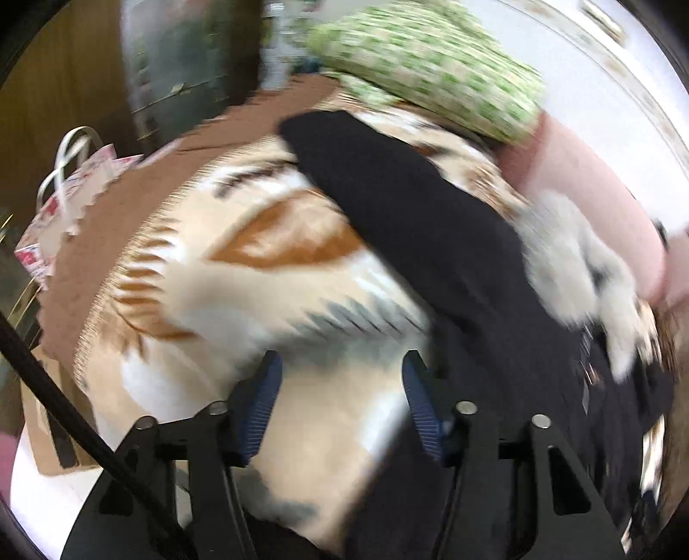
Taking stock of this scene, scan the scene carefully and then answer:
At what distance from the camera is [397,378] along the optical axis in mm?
188

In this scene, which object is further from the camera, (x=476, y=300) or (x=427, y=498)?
(x=476, y=300)

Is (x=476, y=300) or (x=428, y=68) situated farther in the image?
(x=428, y=68)

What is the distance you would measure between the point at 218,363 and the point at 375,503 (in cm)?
15.0

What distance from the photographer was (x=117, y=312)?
0.163 meters

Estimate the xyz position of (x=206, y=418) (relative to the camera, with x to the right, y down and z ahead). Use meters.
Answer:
(-0.043, 0.041, 0.067)

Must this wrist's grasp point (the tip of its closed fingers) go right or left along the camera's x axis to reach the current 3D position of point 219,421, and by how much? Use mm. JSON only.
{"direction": "left", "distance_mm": 37}

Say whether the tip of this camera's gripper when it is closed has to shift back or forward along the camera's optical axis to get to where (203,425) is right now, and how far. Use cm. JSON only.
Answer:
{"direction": "back", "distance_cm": 6.6}

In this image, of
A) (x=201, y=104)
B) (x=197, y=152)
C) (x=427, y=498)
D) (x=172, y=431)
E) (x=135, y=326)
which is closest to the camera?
(x=172, y=431)

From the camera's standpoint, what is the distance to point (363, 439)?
16.2 cm

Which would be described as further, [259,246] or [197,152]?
[197,152]

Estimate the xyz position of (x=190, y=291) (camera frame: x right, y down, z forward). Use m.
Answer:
(-0.123, 0.003, 0.189)

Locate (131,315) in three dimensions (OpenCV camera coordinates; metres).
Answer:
(-0.175, 0.023, 0.166)

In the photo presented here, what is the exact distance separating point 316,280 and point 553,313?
0.945ft

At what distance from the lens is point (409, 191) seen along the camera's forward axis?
0.812ft

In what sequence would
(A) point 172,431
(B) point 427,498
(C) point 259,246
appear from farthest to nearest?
(C) point 259,246, (B) point 427,498, (A) point 172,431

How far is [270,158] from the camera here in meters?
0.300

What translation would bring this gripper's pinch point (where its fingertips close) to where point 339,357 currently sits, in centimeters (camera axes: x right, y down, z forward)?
(-0.3, 1.6, 5.8)

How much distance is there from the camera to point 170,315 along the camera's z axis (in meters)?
0.175

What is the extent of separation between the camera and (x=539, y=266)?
0.276 meters

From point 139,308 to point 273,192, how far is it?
0.574ft

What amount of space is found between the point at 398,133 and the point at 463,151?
0.463 feet

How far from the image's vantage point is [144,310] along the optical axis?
0.171 meters

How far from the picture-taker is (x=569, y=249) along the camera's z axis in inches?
10.48

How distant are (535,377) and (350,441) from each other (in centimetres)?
17.0

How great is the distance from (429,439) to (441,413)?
10mm

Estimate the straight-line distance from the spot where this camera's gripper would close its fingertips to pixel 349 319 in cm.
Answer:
7.5
